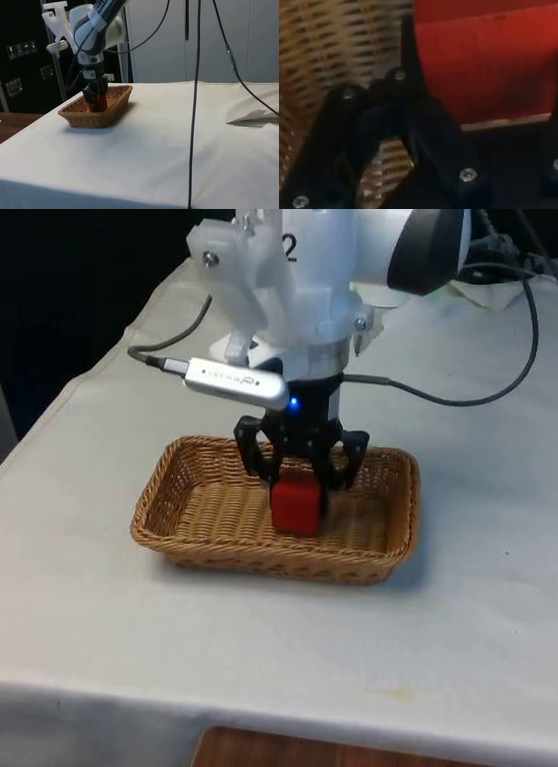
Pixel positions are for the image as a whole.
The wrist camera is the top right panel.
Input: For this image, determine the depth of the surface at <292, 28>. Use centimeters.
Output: It's roughly 27.6 cm from the lens.
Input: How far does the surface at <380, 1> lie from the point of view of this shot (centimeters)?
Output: 27.0 cm, roughly.
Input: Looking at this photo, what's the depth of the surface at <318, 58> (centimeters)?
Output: Approximately 28.6 cm.
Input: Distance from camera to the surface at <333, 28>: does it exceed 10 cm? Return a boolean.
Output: true
